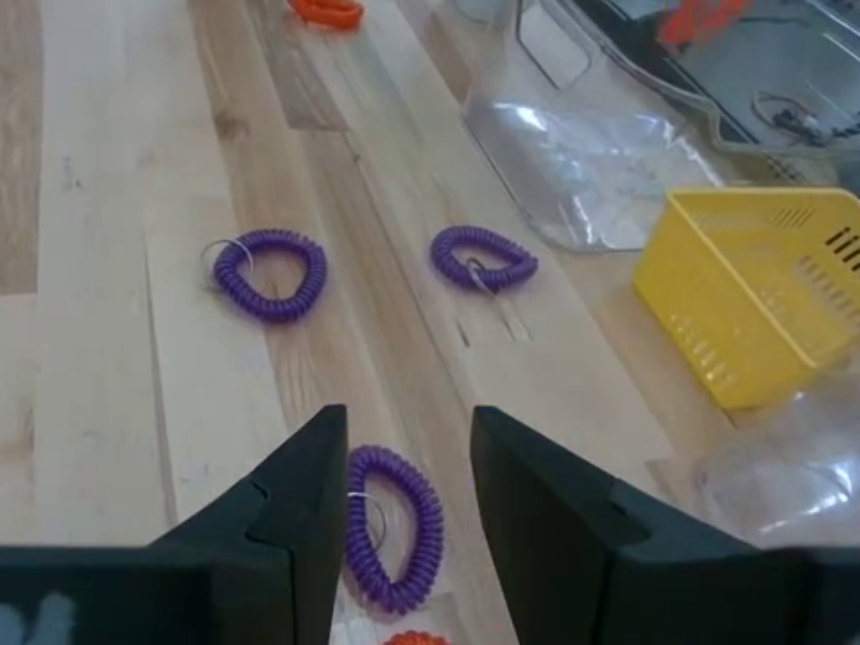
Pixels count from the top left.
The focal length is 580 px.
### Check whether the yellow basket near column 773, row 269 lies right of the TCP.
yes

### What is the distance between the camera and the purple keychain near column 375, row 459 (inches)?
8.4

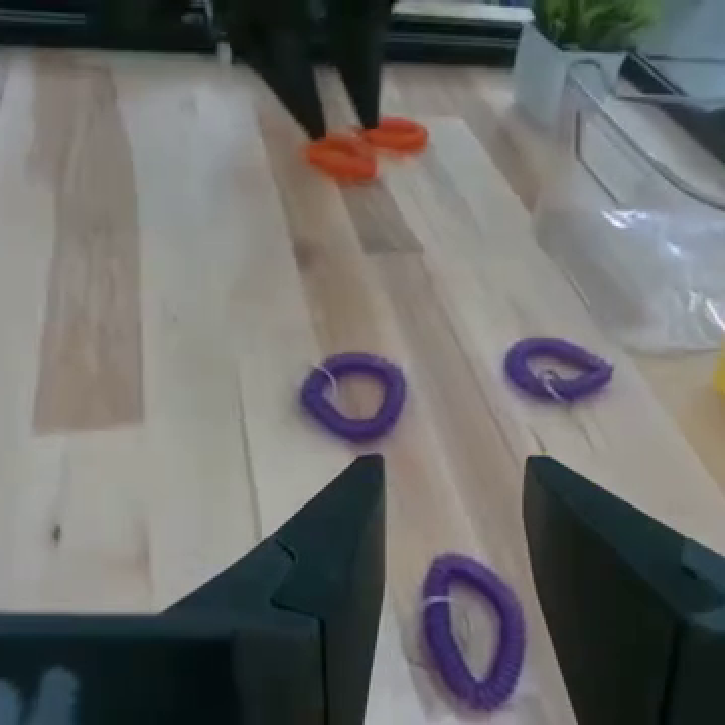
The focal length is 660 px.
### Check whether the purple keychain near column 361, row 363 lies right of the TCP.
no

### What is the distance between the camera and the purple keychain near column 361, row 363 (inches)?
12.8

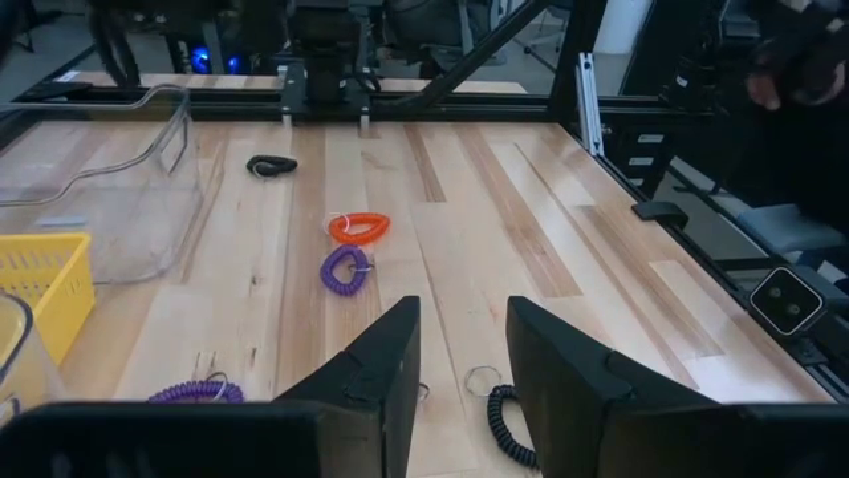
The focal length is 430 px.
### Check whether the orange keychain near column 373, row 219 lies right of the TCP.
no

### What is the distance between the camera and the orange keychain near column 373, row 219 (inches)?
17.1

